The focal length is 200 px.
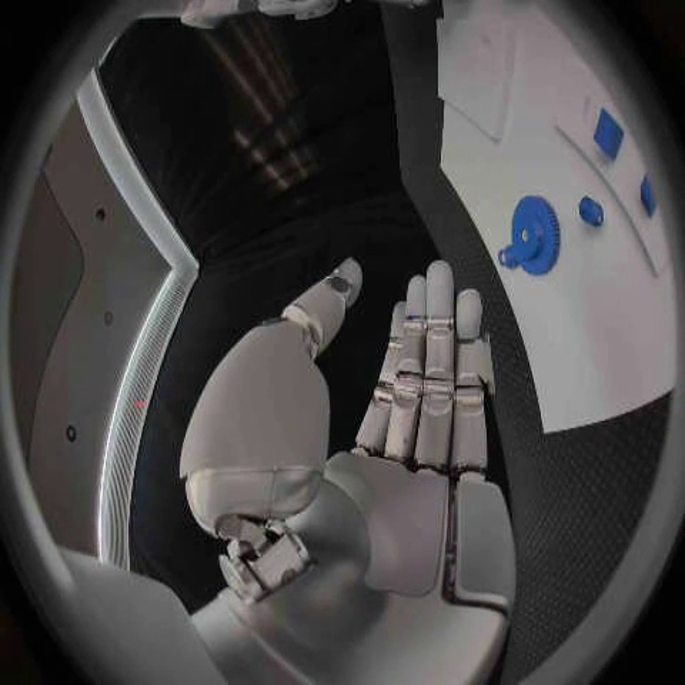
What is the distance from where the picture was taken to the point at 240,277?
3.987 feet

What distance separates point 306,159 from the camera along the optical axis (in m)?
0.958

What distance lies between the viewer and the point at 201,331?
1.189 metres

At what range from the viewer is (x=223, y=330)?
1110 millimetres

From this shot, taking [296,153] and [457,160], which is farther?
[296,153]

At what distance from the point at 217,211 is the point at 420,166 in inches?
56.16

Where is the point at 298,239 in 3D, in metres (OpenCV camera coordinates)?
(-0.296, -0.529, 1.153)

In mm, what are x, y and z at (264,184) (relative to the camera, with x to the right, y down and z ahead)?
(-529, -830, 1055)

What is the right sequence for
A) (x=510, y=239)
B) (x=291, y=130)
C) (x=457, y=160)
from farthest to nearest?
(x=291, y=130)
(x=457, y=160)
(x=510, y=239)

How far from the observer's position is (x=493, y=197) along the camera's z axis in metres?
0.165

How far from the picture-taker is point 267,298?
41.98 inches

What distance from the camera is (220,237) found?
1294mm

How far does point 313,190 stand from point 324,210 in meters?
0.132

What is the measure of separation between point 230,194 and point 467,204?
143.9 centimetres

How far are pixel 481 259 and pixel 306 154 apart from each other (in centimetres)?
114.8

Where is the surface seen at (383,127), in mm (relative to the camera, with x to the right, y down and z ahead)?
(189, -869, 743)

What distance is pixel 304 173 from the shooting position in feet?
3.374

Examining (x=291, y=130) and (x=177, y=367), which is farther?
(x=177, y=367)

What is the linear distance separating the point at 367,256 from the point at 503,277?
2.740 ft

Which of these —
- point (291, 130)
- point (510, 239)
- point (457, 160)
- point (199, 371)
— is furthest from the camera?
point (199, 371)

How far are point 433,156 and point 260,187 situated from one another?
119.2 cm

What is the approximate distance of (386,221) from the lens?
1.006 meters

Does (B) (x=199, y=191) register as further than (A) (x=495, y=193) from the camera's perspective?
Yes
